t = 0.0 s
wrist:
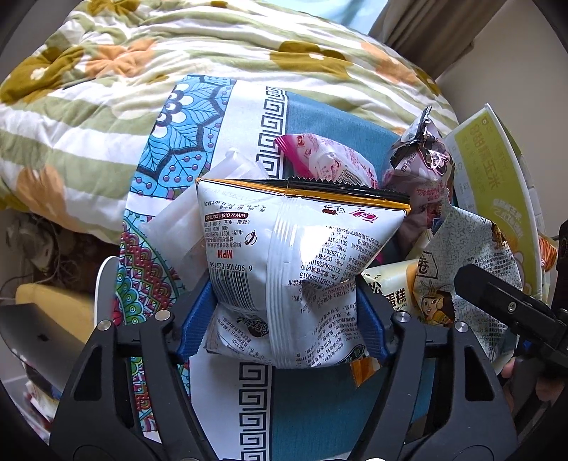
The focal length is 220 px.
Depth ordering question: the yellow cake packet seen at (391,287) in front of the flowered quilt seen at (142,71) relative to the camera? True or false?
true
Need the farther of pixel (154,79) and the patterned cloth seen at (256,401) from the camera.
pixel (154,79)
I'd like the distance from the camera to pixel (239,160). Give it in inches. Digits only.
6.3
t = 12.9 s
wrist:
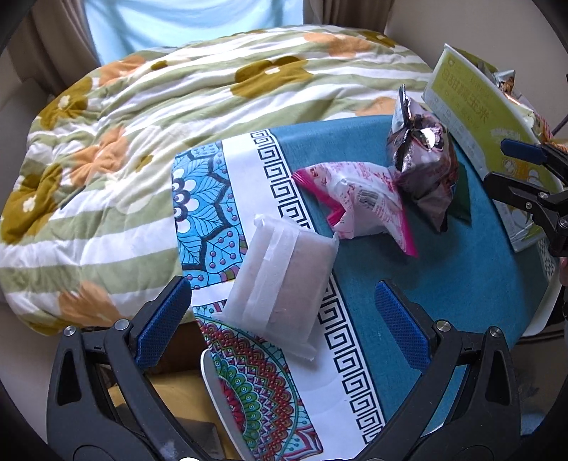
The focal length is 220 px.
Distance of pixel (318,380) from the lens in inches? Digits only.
6.0
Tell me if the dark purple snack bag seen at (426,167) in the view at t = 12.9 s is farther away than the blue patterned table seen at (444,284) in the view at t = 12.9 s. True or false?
false
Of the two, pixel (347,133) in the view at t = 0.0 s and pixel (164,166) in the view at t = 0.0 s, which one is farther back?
pixel (347,133) in the view at t = 0.0 s
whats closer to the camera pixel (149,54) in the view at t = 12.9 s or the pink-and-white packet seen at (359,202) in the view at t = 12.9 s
pink-and-white packet seen at (359,202) in the view at t = 12.9 s
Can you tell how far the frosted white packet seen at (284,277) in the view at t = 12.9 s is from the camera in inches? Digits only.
6.3
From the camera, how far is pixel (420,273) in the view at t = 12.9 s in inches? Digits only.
7.5
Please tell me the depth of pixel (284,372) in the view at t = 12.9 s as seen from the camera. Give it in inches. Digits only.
6.2
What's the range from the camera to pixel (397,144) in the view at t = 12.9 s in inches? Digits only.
6.9
